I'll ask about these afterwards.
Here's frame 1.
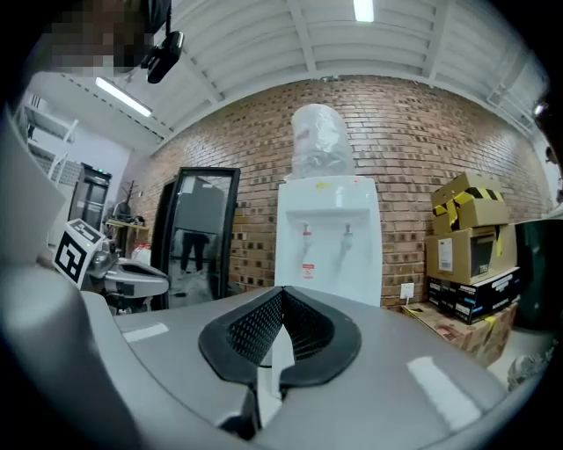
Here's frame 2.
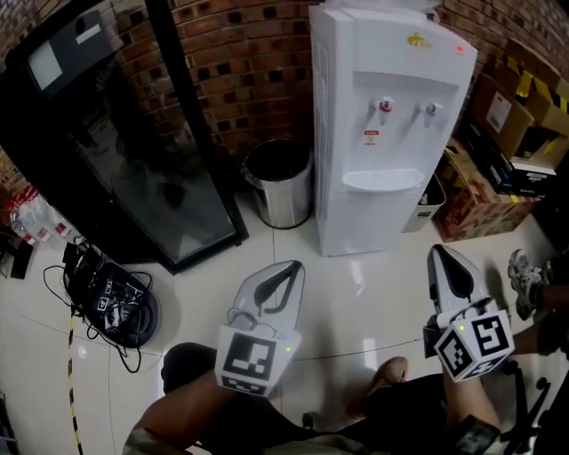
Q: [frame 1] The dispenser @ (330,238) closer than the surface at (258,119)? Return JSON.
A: {"estimate": true}
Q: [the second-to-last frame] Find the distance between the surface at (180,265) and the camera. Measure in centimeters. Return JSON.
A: {"estimate_cm": 57.7}
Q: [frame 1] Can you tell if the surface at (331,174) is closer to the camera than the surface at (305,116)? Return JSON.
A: {"estimate": true}
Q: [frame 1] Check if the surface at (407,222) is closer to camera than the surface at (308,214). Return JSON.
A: {"estimate": false}
